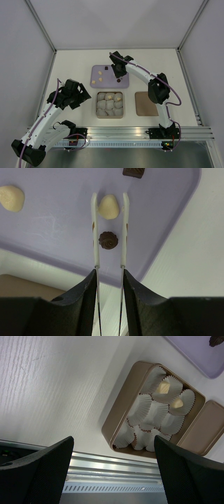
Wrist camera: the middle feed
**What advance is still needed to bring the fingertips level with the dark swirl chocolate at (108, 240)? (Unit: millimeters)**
64 mm

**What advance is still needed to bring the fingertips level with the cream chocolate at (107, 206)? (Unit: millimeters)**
84 mm

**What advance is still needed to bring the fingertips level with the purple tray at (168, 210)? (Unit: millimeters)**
99 mm

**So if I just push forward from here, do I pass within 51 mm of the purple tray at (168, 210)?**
Nope

